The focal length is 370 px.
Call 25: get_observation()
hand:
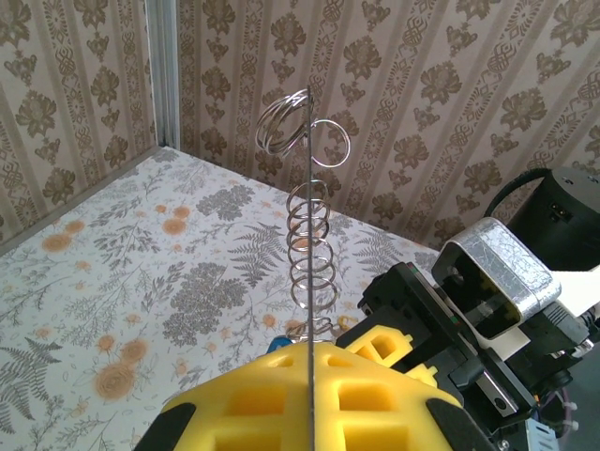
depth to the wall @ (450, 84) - 615 mm
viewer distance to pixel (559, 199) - 200 mm
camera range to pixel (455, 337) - 186 mm
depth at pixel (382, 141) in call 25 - 713 mm
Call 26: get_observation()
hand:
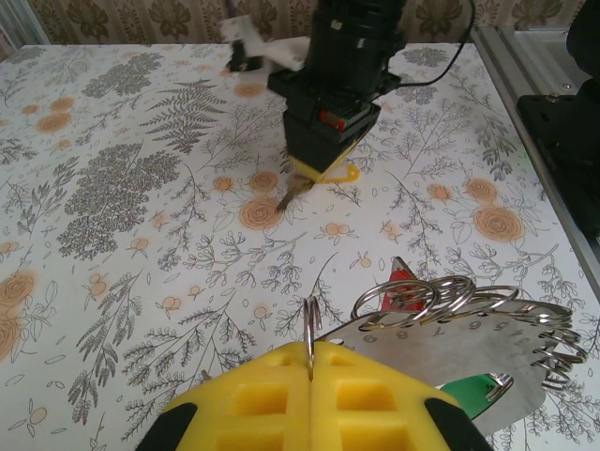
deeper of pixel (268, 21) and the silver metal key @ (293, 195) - pixel (268, 21)
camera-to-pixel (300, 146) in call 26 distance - 297 mm
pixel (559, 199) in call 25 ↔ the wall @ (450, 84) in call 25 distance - 485 mm
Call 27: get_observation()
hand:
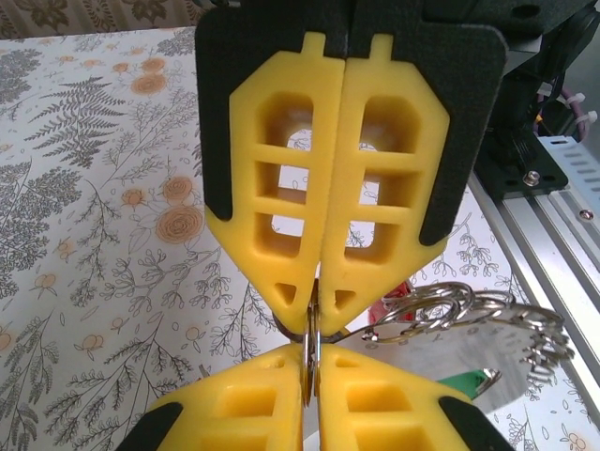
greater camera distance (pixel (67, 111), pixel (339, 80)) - pixel (67, 111)
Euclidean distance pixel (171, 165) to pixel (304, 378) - 308 mm
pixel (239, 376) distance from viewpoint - 73 mm
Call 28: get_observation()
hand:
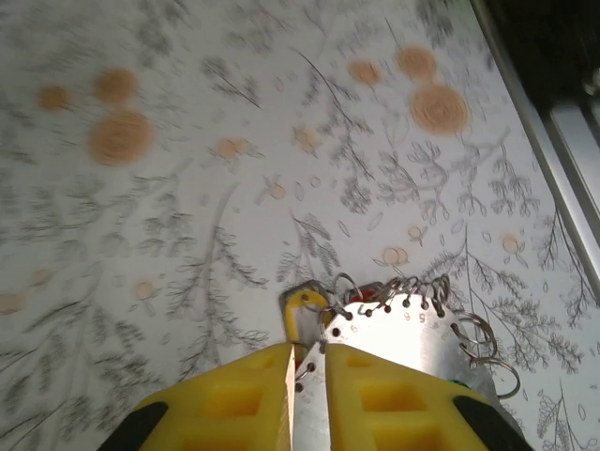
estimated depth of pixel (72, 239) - 198 mm
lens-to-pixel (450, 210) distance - 212 mm
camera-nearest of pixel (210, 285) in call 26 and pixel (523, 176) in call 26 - pixel (210, 285) in call 26
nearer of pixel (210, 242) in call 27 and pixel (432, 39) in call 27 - pixel (432, 39) in call 27
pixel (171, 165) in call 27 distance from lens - 346 mm
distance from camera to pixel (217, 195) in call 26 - 344 mm
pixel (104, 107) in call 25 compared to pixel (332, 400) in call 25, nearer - pixel (332, 400) in call 25
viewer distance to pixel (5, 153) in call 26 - 400 mm
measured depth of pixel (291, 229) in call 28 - 204 mm
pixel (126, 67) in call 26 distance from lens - 524 mm
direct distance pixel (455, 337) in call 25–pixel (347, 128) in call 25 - 592 mm
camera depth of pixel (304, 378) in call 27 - 79 mm
